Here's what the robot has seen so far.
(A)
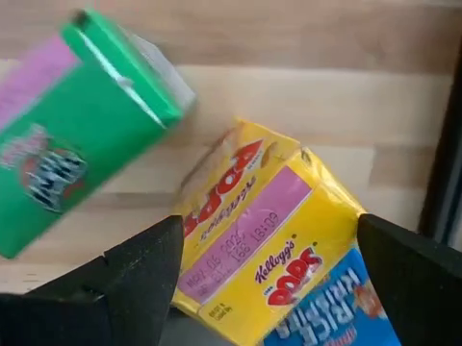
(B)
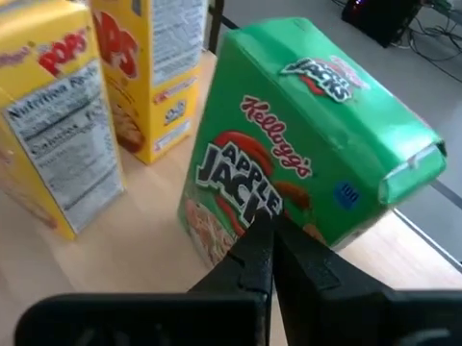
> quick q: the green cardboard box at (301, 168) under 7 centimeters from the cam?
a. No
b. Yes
a
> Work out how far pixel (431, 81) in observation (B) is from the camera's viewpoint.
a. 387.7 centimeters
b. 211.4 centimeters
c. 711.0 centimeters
b
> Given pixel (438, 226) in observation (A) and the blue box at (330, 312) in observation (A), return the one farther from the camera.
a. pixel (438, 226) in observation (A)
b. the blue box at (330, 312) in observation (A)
a
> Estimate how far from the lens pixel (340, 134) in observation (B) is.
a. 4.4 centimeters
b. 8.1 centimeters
b
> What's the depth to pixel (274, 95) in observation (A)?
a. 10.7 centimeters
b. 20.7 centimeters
b
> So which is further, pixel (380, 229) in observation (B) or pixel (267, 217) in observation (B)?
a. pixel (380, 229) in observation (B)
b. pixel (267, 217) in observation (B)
a
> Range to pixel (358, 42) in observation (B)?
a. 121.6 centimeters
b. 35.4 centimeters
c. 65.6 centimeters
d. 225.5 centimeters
d
